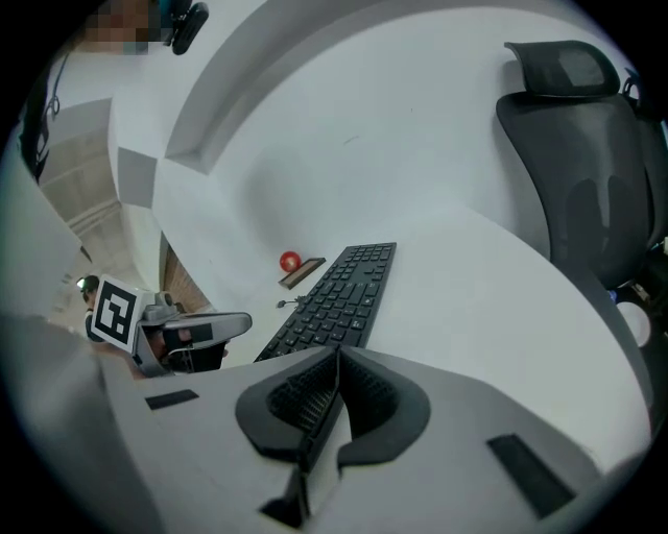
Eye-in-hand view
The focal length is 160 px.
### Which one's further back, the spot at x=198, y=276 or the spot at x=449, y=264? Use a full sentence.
Comparing the spot at x=449, y=264 and the spot at x=198, y=276, the more distant object is the spot at x=198, y=276.

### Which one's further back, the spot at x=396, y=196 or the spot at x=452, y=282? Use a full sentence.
Comparing the spot at x=452, y=282 and the spot at x=396, y=196, the more distant object is the spot at x=396, y=196.

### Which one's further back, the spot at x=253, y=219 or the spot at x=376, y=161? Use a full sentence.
Comparing the spot at x=376, y=161 and the spot at x=253, y=219, the more distant object is the spot at x=253, y=219.

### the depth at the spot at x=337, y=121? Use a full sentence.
Relative to the camera, the spot at x=337, y=121 sits at a depth of 0.347 metres.

